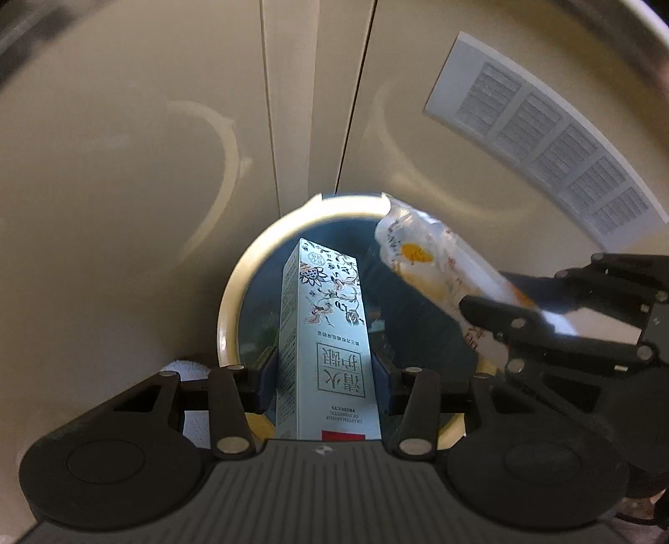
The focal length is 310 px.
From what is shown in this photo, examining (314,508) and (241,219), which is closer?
(314,508)

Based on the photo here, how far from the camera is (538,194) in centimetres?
22.4

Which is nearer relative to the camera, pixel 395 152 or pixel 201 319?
pixel 395 152

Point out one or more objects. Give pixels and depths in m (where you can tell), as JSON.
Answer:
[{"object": "tall pale-blue carton", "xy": [324, 335], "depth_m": 0.142}, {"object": "wrapper", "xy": [422, 260]}, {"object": "round bin", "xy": [228, 310], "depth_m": 0.284}]

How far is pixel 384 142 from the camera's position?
0.951 feet

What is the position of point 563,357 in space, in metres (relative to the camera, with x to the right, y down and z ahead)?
(0.092, 0.031, 0.092)

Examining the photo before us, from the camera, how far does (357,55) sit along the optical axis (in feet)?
0.685

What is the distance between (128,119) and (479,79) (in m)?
0.224

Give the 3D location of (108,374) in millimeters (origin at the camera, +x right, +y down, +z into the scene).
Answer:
(-178, 78, 200)

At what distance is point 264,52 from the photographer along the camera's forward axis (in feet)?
0.557

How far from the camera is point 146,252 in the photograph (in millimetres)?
184

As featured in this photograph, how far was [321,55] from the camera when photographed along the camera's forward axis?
22.4cm

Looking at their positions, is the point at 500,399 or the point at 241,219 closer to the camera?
the point at 500,399

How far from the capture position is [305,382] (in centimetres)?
12.1

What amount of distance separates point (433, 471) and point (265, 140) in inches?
10.63

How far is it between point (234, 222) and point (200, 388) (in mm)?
225

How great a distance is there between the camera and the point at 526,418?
6.1cm

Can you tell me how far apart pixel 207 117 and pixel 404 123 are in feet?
0.571
